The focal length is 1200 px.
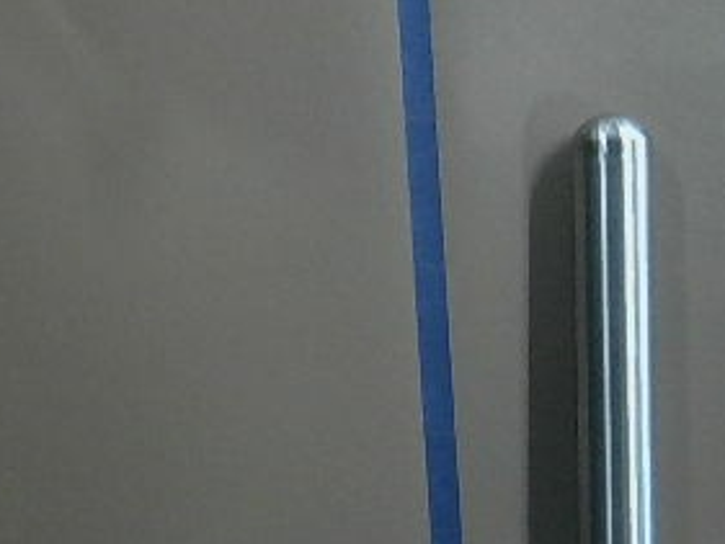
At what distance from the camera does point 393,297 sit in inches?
14.76

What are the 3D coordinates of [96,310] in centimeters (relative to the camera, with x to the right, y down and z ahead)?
(-8.3, 1.2, 37.8)

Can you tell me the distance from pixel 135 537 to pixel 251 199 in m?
0.113

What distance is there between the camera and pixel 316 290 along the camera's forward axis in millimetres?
375

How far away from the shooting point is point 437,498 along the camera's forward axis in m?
0.382

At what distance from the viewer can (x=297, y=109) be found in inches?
14.53

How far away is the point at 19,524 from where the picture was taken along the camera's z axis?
1.270ft

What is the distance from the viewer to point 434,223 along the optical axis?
372 millimetres

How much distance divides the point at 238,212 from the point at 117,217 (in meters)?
0.038

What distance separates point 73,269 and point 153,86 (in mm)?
62

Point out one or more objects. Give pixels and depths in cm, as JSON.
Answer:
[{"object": "steel muddler rod", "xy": [615, 413], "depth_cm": 37.2}]

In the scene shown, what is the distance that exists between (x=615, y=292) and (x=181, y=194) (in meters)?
0.137

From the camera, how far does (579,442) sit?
378mm

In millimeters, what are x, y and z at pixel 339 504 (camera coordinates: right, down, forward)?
(-7, 72, 383)

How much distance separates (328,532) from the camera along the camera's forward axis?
0.384 m
